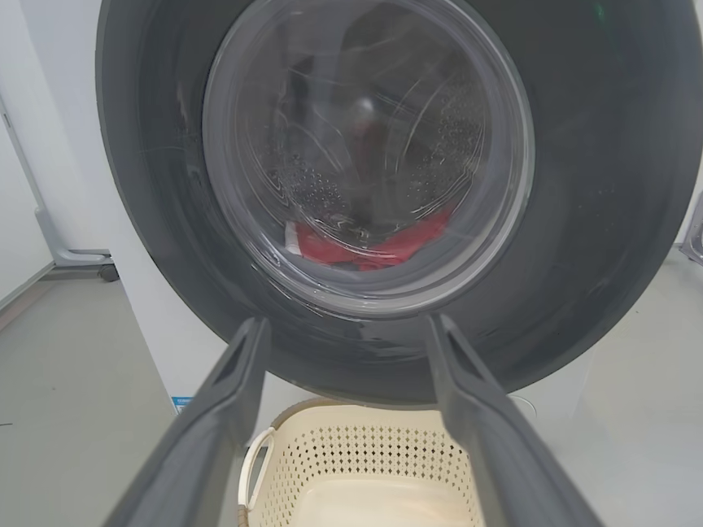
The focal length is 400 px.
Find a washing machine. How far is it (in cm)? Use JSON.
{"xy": [403, 140], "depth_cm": 43.0}
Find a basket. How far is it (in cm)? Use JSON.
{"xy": [360, 489], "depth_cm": 56.1}
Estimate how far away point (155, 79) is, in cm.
35.8
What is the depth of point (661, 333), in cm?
81.3
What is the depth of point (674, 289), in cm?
94.0
